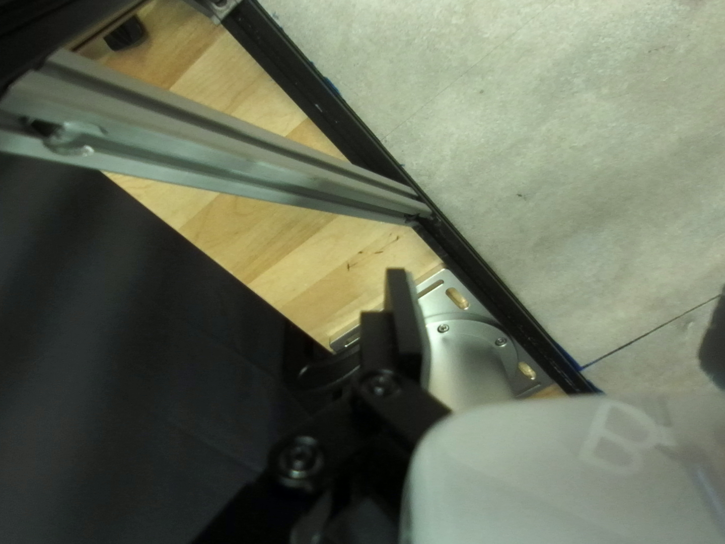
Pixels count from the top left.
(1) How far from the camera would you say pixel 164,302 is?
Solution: 53.7 centimeters
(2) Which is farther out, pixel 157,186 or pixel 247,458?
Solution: pixel 247,458
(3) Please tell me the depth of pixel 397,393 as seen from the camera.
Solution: 10.5 centimeters
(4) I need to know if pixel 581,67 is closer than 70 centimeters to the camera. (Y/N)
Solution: Y
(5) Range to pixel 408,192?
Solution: 36.1 centimeters
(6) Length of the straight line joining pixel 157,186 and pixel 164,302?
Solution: 19.5 centimeters
